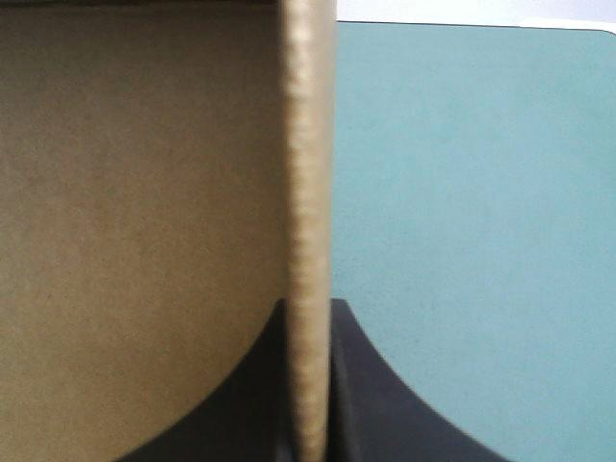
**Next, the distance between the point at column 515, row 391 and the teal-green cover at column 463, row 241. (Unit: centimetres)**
13 centimeters.

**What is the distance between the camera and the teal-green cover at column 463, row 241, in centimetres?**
45 centimeters.

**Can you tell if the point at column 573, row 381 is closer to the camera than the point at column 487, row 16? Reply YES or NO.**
YES.

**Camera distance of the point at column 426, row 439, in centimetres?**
6 centimeters.

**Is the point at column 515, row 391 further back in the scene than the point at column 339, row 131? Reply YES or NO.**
NO.

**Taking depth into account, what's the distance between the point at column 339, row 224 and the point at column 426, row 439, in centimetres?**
39 centimeters.

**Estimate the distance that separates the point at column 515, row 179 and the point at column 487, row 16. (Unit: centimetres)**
20 centimeters.

